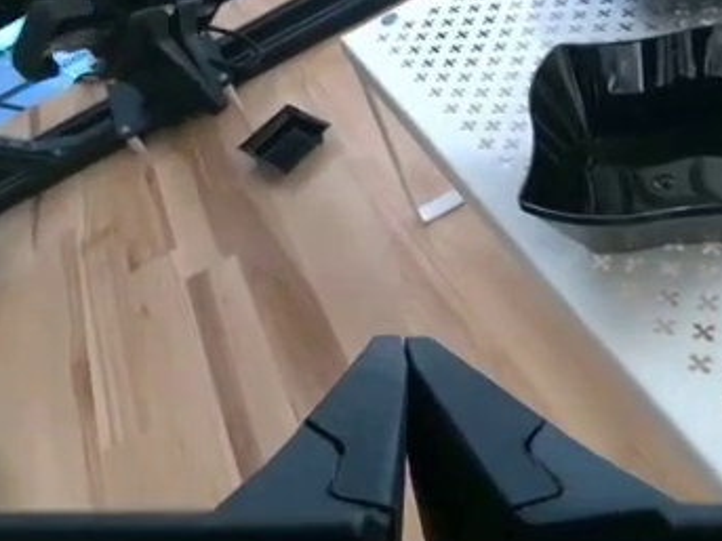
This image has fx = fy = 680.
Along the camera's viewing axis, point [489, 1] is 14.2 inches out.
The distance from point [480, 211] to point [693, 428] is 4.5 inches.
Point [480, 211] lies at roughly 10.9 inches from the camera.
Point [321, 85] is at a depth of 25.1 inches.
